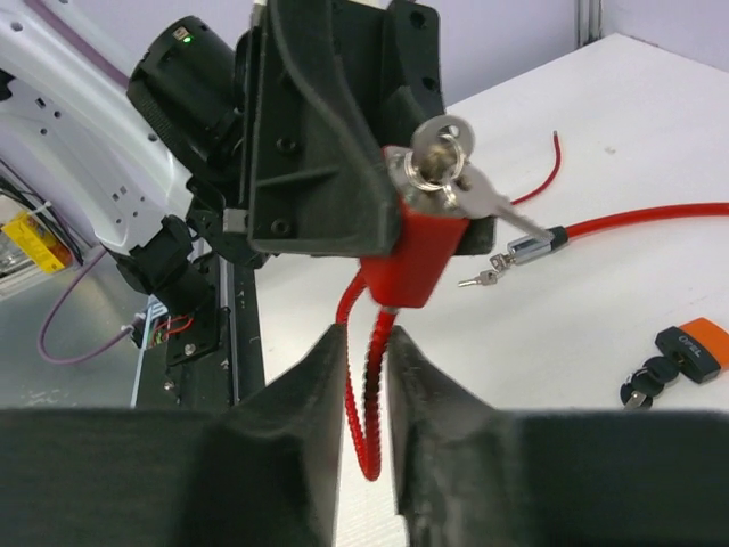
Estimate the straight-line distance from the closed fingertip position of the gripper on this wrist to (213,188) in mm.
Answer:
174

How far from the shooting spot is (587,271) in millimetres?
451

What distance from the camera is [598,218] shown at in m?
0.479

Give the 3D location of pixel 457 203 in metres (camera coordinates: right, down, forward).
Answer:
(0.020, -0.017, 0.098)

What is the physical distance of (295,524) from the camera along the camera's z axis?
0.062 meters

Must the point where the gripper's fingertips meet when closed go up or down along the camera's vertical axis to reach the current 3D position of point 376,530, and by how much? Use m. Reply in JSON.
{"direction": "down", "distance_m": 0.181}

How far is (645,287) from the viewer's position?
16.47 inches

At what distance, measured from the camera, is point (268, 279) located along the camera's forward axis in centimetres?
61.0

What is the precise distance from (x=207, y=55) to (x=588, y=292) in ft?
1.259

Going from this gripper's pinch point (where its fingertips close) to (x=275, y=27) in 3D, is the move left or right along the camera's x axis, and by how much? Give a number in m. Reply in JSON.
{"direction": "left", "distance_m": 0.029}

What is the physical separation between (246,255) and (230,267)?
0.375 metres

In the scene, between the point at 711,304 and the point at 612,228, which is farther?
the point at 612,228

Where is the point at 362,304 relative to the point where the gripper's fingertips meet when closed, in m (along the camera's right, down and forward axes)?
(-0.006, 0.012, 0.371)

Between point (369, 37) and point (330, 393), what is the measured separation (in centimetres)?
14.2

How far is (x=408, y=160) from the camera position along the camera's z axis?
0.333ft

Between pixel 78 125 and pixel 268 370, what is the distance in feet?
0.989

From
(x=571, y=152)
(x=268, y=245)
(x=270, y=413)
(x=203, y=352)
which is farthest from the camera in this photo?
(x=571, y=152)

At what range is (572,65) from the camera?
732 millimetres

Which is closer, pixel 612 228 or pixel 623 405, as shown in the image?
pixel 623 405

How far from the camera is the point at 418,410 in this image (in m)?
0.077

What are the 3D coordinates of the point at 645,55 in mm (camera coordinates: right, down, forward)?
(429, -346, 683)

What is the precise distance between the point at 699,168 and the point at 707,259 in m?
0.143

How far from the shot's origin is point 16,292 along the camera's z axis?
81.7 centimetres

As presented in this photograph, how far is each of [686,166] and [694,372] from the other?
280 mm

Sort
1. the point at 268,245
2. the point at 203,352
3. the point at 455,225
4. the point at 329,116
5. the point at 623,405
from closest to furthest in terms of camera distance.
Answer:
the point at 455,225, the point at 329,116, the point at 268,245, the point at 623,405, the point at 203,352

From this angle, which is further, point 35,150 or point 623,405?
point 35,150

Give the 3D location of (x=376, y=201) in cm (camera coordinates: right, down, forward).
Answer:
(0.2, -1.7, 9.8)
